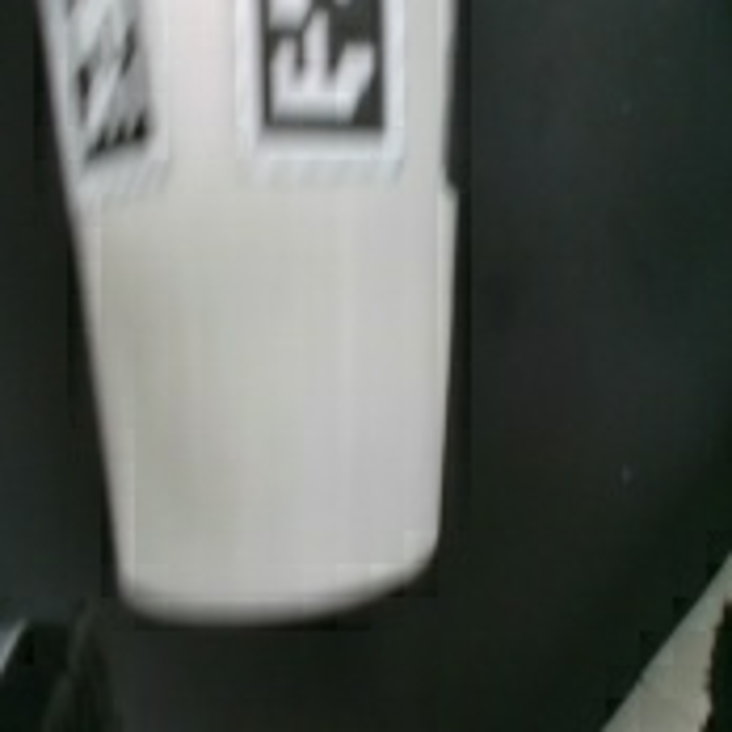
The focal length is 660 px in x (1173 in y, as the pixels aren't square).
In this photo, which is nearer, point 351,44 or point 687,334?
point 351,44

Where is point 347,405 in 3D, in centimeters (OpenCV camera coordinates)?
(-0.3, 0.3, 10.3)

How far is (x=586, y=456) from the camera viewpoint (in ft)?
0.540

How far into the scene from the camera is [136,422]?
0.105m

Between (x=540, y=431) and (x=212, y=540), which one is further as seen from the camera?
(x=540, y=431)

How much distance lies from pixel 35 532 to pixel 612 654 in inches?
5.43

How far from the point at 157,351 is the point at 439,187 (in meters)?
0.048

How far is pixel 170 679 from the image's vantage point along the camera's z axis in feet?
0.518

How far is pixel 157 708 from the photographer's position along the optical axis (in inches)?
6.20

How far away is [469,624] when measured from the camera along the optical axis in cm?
16.1

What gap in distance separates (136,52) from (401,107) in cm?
3.9

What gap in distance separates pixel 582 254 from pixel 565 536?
0.040m

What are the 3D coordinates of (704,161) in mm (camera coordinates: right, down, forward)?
(87, -30, 170)

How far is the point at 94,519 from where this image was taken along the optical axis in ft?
0.523

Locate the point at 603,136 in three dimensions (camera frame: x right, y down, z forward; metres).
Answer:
(0.061, -0.033, 0.169)

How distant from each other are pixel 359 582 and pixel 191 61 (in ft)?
0.166

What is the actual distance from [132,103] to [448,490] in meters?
0.094

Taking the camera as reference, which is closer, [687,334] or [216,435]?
[216,435]

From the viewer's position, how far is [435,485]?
0.395ft

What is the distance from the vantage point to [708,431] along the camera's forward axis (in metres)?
0.166

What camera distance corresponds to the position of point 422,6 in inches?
4.05
